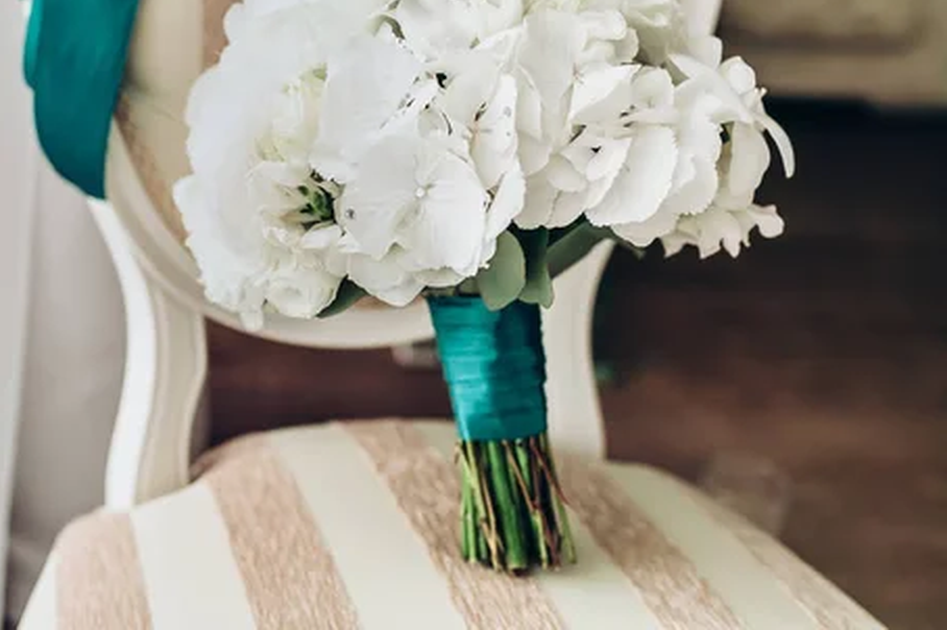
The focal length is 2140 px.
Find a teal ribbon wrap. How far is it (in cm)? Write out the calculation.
Pixel: (493, 368)
Edge pixels: (466, 297), (516, 437)
Span in pixels = √((516 − 466)² + (437 − 297)²) = 149 px
Real span ≈ 7.1 cm
Distance from the camera = focal length × real span ÷ span in pixels = 2140 × 7.1 ÷ 149 = 102.0 cm
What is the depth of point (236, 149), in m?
0.939
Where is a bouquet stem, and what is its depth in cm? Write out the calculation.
Pixel: (501, 434)
Edge pixels: (478, 299), (524, 572)
Span in pixels = √((524 − 478)² + (572 − 299)²) = 277 px
Real span ≈ 13.3 cm
Distance from the camera = focal length × real span ÷ span in pixels = 2140 × 13.3 ÷ 277 = 102.8 cm
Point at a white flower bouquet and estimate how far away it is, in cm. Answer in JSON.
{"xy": [470, 157], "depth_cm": 91.2}
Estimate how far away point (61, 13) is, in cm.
108.6
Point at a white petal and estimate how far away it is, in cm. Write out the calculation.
Pixel: (359, 101)
Edge pixels: (322, 174), (391, 42)
Span in pixels = √((391 − 322)² + (174 − 42)²) = 149 px
Real span ≈ 6.4 cm
Distance from the camera = focal length × real span ÷ span in pixels = 2140 × 6.4 ÷ 149 = 91.9 cm
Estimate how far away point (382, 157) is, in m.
0.908
